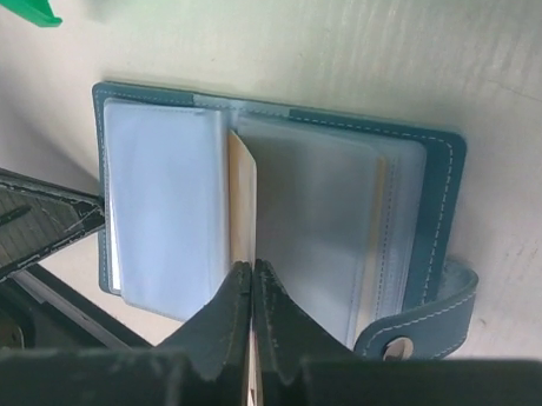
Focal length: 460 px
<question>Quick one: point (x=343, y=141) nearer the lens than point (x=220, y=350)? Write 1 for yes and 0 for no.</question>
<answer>0</answer>
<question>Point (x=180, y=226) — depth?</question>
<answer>Point (x=180, y=226) appears at a camera distance of 19.3 cm.</answer>
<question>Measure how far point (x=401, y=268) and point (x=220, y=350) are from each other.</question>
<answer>Measured in 3D, the distance from point (x=401, y=268) to point (x=220, y=350) is 9.0 cm.</answer>
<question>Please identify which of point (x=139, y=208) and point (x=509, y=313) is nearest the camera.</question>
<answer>When point (x=139, y=208) and point (x=509, y=313) are compared by distance to the camera, the closer is point (x=509, y=313).</answer>
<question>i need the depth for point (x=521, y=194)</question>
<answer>The camera sees point (x=521, y=194) at a depth of 13.2 cm.</answer>
